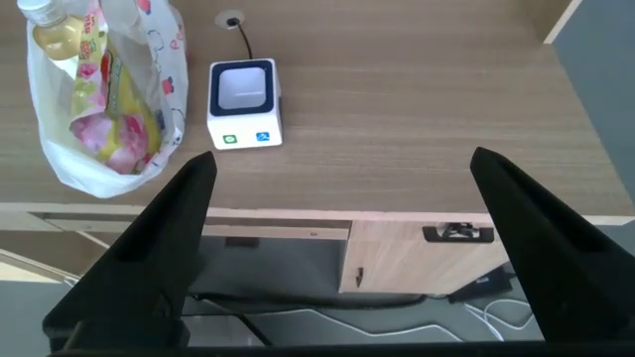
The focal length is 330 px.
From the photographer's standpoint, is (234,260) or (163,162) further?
(234,260)

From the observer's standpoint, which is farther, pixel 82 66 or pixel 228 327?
pixel 228 327

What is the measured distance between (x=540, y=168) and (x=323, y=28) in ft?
1.39

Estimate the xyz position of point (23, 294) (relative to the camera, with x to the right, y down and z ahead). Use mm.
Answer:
(-936, 371, 1025)

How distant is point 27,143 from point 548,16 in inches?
33.72

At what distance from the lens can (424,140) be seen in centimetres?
47.1

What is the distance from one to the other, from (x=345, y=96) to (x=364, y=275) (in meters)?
0.43

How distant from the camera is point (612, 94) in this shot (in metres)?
1.56

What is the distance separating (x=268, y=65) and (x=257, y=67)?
0.02m

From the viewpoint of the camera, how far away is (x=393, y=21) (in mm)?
613

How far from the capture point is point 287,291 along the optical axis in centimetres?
103.1

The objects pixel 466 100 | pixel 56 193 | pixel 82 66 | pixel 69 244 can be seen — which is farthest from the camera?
pixel 69 244

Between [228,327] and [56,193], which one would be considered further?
[228,327]

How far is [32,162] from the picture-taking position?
1.418 ft

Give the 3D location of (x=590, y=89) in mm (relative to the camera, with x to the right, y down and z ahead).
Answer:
(1340, -432, 1575)

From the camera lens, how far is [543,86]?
534 millimetres

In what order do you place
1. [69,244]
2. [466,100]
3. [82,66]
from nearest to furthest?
1. [82,66]
2. [466,100]
3. [69,244]

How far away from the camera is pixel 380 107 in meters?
0.50

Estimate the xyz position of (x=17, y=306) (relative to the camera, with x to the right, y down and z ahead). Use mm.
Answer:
(-937, 404, 1006)

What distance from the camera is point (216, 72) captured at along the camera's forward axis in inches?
17.87

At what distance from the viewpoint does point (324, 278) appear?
3.468ft

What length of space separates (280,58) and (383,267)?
469 mm

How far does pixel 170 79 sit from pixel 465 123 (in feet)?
1.45
